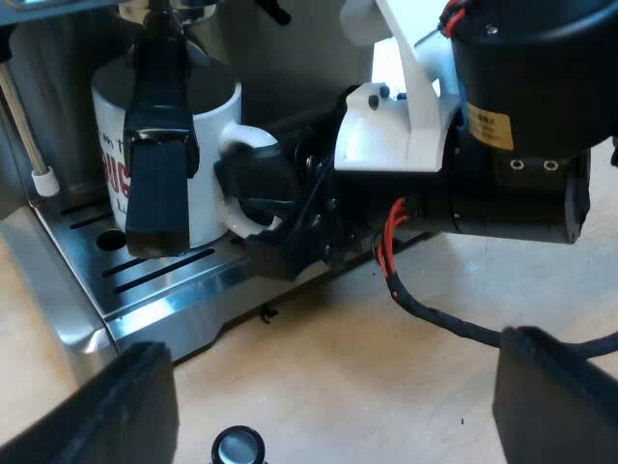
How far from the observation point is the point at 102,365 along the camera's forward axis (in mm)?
324

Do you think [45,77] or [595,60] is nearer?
[595,60]

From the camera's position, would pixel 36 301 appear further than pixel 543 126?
Yes

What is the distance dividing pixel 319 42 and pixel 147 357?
38.7 centimetres

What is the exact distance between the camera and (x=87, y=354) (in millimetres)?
317

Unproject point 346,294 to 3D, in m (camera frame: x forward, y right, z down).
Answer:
(0.431, 0.022, 0.035)

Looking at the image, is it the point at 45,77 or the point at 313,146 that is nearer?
the point at 313,146

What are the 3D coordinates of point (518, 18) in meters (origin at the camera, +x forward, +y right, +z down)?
(0.200, 0.068, -0.077)

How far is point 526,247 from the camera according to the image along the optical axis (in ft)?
1.608

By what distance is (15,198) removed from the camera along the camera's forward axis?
0.373 m

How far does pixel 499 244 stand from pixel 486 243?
0.012 meters

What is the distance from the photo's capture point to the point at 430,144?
250 mm

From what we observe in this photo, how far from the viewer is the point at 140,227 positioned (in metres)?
0.187

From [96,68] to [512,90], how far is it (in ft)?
0.797

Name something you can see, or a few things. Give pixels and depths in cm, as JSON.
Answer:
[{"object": "table", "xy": [386, 367], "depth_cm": 39.1}, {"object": "white mug", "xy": [208, 135], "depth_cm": 31.3}]

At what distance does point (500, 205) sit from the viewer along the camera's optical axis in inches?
9.81

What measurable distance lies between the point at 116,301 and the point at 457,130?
0.208 m

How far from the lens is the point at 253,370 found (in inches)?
14.85
